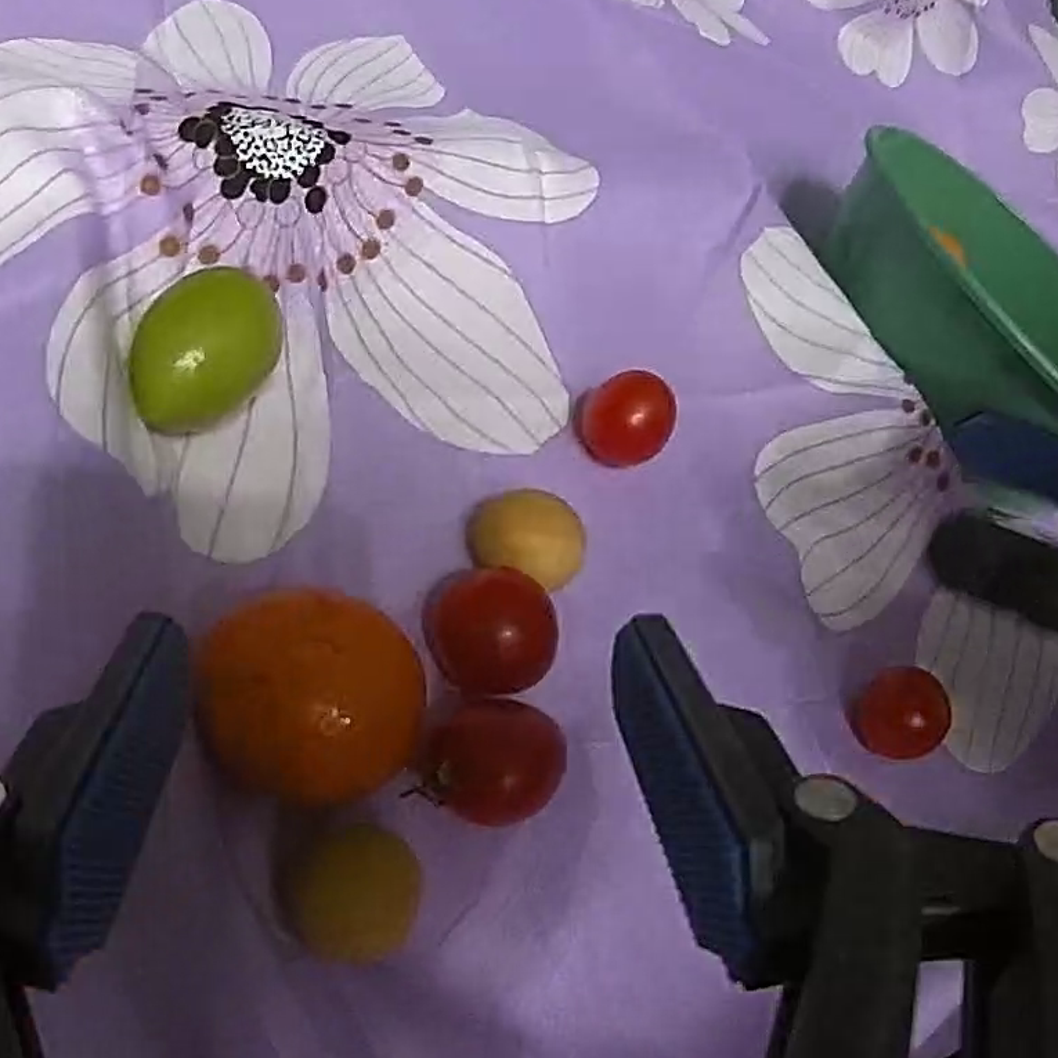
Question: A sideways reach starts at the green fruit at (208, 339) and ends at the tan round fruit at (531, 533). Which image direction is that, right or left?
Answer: right

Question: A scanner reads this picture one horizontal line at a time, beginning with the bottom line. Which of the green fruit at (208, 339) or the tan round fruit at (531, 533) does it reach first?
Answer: the tan round fruit

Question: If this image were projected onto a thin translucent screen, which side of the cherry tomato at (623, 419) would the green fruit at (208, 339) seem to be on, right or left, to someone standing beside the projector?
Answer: left

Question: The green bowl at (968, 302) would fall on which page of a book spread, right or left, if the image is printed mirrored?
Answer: left

